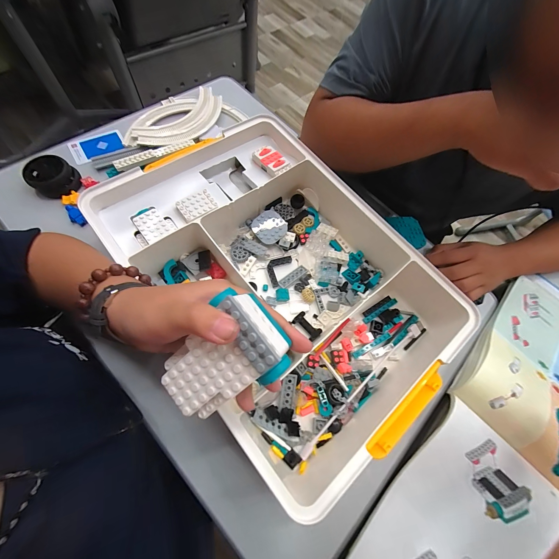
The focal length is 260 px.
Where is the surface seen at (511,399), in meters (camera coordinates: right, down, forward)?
(0.296, 0.153, 0.328)

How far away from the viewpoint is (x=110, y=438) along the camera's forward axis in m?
0.212

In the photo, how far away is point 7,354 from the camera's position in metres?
0.192

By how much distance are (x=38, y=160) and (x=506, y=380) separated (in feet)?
2.423

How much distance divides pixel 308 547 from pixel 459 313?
335mm

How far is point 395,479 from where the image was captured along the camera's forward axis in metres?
0.304

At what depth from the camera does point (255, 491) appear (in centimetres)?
29.0

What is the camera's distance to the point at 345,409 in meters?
0.299

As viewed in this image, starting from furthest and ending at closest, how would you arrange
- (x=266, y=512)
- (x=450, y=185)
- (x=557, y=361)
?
(x=450, y=185), (x=557, y=361), (x=266, y=512)

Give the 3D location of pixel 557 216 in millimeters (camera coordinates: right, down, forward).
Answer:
(515, -117, 476)

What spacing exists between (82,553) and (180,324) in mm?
147

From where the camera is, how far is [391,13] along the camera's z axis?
0.338 metres

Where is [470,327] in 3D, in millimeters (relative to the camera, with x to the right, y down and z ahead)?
(226, 57, 304)

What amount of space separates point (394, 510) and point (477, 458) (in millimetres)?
115

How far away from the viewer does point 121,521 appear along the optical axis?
17.7cm

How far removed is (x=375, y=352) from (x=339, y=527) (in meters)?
0.197

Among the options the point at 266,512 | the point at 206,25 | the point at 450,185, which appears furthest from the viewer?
the point at 206,25

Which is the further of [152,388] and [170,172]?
[170,172]

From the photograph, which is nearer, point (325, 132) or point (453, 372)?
point (453, 372)

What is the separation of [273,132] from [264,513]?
20.08 inches

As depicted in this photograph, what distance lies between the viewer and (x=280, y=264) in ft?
1.252

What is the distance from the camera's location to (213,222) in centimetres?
34.2

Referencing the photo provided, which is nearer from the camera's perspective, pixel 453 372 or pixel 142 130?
pixel 453 372
